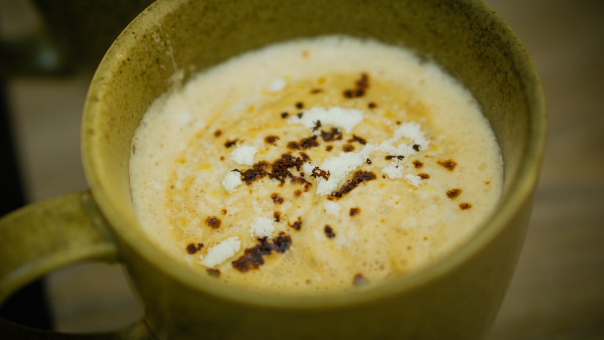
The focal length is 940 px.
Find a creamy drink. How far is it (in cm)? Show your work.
Pixel: (314, 166)
Edges: (133, 178), (498, 154)
Size in pixels = √((498 − 133)² + (178 − 154)²) = 366 px
Actual size ≈ 7.1 cm
Depth = focal length × actual size ÷ size in pixels = 940 × 7.1 ÷ 366 = 18.2 cm
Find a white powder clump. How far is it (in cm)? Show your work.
Pixel: (329, 117)
Edges: (287, 119), (362, 117)
Size in pixels = √((362 − 287)² + (119 − 117)²) = 75 px
Actual size ≈ 1.5 cm
Depth = focal length × actual size ÷ size in pixels = 940 × 1.5 ÷ 75 = 18.8 cm
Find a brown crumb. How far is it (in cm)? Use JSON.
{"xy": [354, 182], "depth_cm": 17.6}
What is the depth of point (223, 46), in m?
0.20
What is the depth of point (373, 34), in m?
0.20
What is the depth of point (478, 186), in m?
0.17
